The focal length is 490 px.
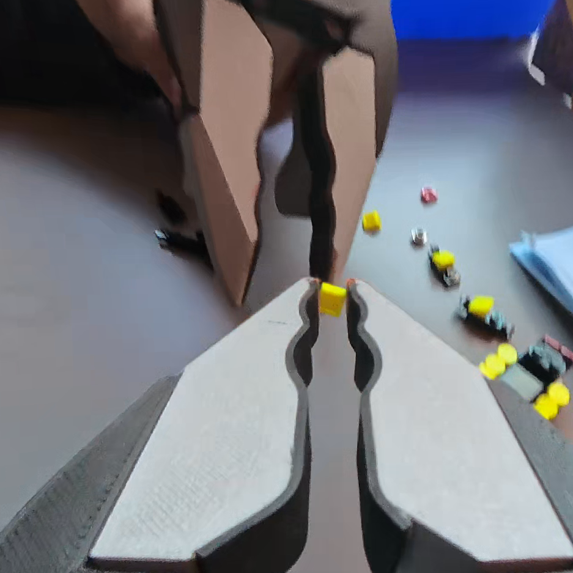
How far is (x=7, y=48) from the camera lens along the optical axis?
0.907 feet

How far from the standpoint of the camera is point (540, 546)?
0.059 metres

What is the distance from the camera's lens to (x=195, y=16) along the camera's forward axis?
17.1cm

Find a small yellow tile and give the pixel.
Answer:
[332,296]

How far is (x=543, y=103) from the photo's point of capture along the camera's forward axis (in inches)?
12.65

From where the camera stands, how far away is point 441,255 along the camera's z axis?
23.4cm

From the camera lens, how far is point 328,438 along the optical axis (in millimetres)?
189

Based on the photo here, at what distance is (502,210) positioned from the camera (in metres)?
0.263
